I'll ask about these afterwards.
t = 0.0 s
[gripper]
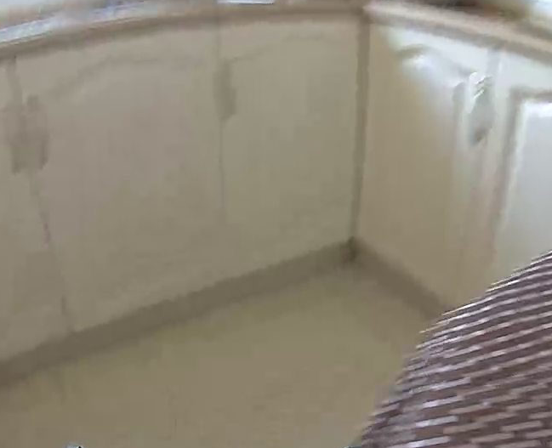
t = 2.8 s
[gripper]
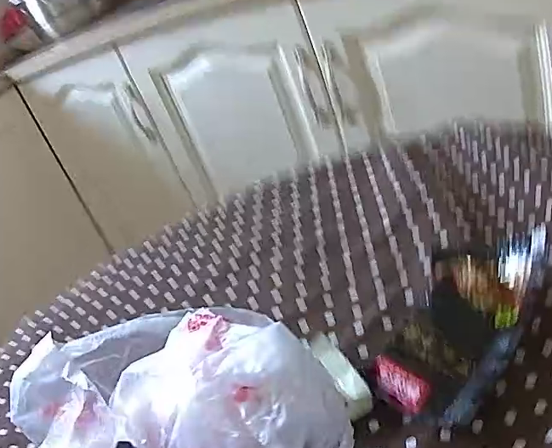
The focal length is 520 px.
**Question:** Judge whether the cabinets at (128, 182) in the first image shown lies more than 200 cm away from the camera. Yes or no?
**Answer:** no

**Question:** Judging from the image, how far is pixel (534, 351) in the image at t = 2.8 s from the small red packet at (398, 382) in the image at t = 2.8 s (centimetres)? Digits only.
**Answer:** 5

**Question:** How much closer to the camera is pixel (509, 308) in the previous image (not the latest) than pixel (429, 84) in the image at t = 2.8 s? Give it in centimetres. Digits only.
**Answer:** 46

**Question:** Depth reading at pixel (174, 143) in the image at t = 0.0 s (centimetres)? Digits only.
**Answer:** 113

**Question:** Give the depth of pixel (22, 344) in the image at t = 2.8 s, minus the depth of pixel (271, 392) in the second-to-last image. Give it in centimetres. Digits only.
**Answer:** -84

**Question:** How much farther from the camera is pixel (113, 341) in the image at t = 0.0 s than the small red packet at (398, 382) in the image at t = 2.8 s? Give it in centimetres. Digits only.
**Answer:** 107

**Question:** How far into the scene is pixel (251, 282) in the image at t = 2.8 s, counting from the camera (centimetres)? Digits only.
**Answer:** 25

